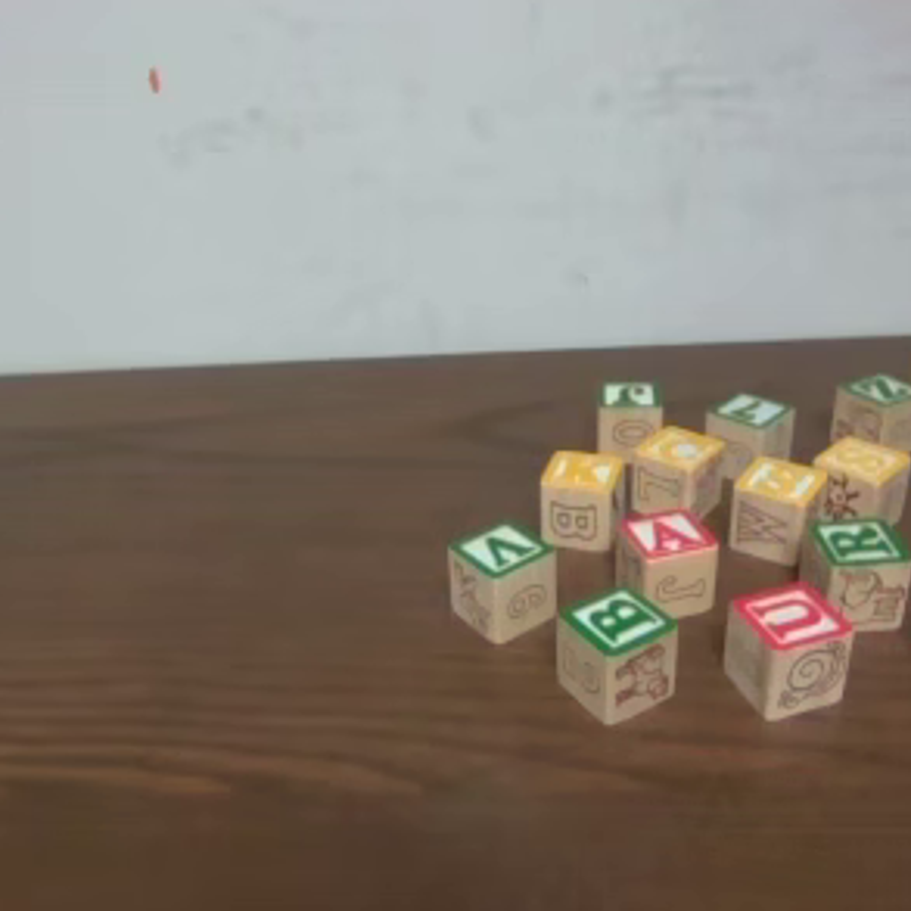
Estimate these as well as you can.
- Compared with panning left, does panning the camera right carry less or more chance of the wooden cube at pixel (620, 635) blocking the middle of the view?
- More
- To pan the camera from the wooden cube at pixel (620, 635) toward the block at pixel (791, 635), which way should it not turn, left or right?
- Left
